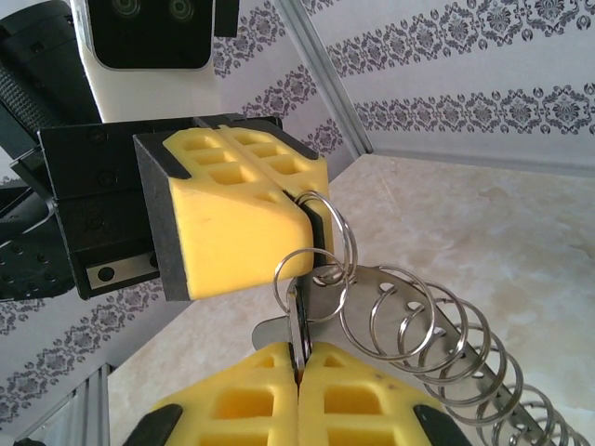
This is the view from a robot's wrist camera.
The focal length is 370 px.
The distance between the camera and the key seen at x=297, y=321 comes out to 8.7 centimetres.
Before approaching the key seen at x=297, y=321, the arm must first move 0.1 centimetres left and 1.5 centimetres up.
